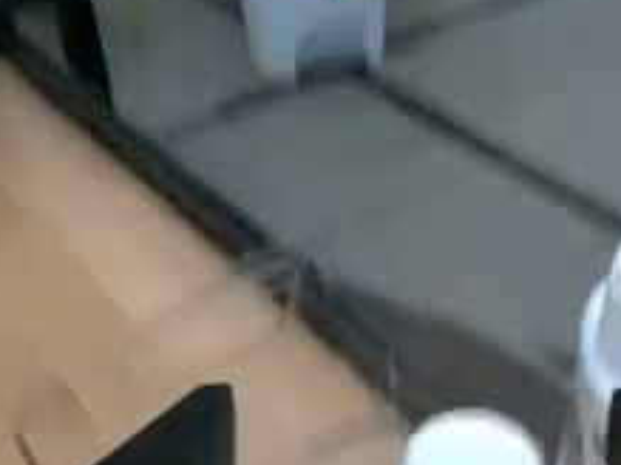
the depth at the surface at (282, 86) in feet? A rough figure will do.
Answer: About 8 ft.
the depth at the surface at (60, 231) in feet? A rough figure will do.
Answer: About 2 ft.
the depth at the surface at (387, 75) in feet? A rough figure will do.
Answer: About 8 ft.
the depth at the surface at (508, 80) in feet? A rough figure will do.
Answer: About 8 ft.
the depth at the surface at (517, 120) in feet? A rough figure will do.
Answer: About 7 ft.
From the camera's point of view, is the surface at (182, 384) more than 3.4 ft away? Answer yes or no.
Answer: no
Estimate, in the real 3D scene, the distance from the surface at (330, 316) to the surface at (517, 120). Give it in feet. A rough figure will do.
Answer: The distance is about 6 ft.
